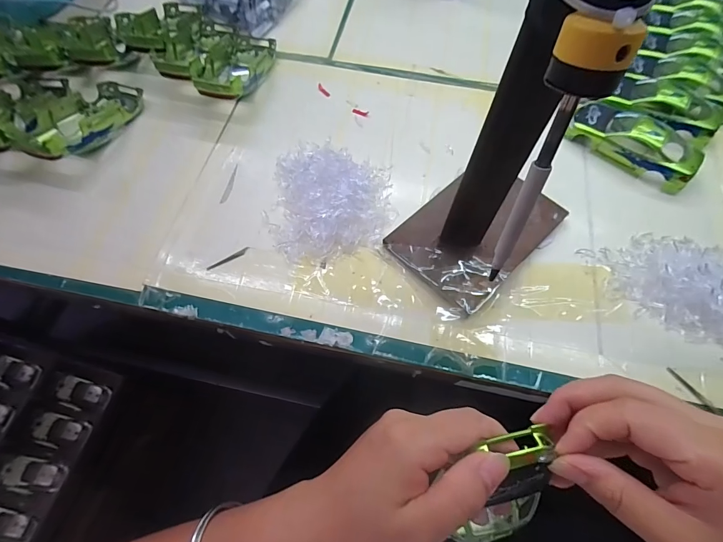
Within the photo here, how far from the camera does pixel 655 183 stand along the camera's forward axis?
0.37m

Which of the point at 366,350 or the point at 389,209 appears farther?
the point at 389,209

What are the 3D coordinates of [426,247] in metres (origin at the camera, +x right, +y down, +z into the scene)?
(0.058, -0.021, 0.325)

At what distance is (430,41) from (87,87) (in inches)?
16.14

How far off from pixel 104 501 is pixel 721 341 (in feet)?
2.97

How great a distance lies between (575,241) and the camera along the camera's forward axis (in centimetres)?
34.3

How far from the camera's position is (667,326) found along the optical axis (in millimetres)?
304

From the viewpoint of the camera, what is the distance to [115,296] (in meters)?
0.31

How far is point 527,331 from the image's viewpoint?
303 mm

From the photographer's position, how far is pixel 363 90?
1.401 feet

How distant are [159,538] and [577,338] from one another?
0.33 m

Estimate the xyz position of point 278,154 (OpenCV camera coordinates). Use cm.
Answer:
(-8.6, -12.1, 38.0)

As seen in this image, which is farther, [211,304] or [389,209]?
[389,209]

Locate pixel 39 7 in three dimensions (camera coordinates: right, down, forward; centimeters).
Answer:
(-41.3, -33.8, 46.7)

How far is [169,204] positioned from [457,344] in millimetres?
301

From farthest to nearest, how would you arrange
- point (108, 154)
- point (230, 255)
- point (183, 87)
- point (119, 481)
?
1. point (119, 481)
2. point (183, 87)
3. point (108, 154)
4. point (230, 255)

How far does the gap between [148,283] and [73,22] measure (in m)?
0.39

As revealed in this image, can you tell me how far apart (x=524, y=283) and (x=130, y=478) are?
0.78m

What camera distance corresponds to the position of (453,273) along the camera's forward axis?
12.43 inches

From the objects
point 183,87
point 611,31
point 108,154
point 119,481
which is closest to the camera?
point 611,31

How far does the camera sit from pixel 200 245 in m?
0.33

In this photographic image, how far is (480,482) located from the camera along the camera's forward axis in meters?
0.16

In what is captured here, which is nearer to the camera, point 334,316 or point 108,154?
point 334,316
